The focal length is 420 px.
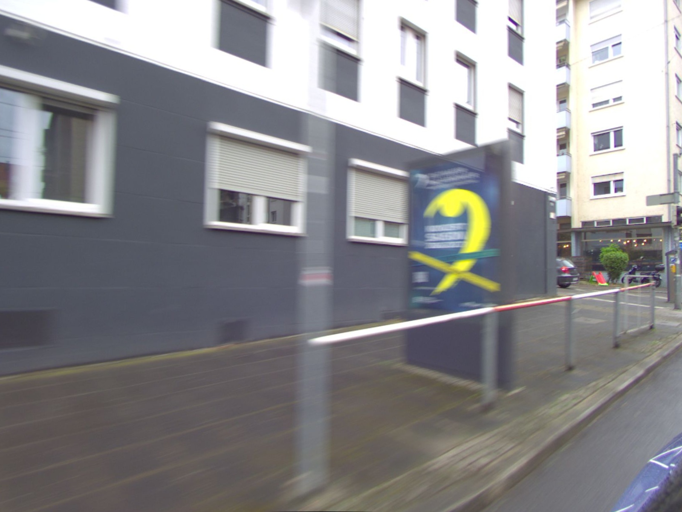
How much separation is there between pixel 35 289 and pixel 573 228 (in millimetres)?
29355

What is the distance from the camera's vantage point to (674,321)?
30.9 ft

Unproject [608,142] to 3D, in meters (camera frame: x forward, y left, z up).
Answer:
(29.94, -18.48, 7.54)

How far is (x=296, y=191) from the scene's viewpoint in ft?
24.2

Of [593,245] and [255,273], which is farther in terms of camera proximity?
[593,245]

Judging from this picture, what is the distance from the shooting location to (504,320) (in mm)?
8802

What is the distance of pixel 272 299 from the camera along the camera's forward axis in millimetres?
6943

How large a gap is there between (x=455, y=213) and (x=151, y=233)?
4.03 metres

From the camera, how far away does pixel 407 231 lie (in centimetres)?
551

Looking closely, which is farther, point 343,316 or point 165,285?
point 343,316

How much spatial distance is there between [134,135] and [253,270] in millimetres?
2552

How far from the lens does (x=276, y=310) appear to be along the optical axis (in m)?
7.01

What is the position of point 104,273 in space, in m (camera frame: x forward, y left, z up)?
(5.33, 3.04, -0.22)

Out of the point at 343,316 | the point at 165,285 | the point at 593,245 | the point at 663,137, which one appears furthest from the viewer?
the point at 593,245

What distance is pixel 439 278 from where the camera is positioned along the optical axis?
5151mm

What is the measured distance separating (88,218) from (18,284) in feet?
3.45

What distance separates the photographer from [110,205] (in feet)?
17.7

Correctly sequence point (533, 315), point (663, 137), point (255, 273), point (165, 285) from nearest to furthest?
point (165, 285)
point (255, 273)
point (533, 315)
point (663, 137)

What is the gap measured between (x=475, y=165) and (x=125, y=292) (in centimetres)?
465

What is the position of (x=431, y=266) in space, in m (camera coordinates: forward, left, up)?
(5.24, -1.11, -0.12)

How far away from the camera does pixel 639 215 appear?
25378mm

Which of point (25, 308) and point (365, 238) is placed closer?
point (25, 308)

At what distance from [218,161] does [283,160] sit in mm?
1223
